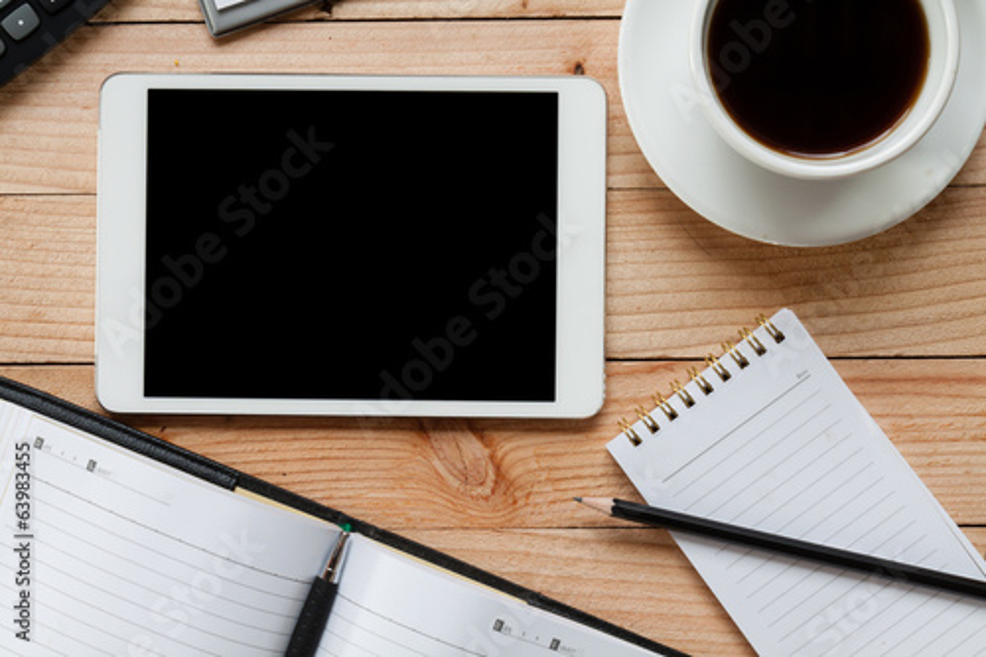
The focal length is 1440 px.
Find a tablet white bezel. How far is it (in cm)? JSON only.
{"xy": [570, 247], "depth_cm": 57.1}
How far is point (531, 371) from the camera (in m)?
0.572
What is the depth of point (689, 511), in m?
0.575
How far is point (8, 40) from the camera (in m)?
0.566
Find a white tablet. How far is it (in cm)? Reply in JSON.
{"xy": [350, 245], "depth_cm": 56.9}
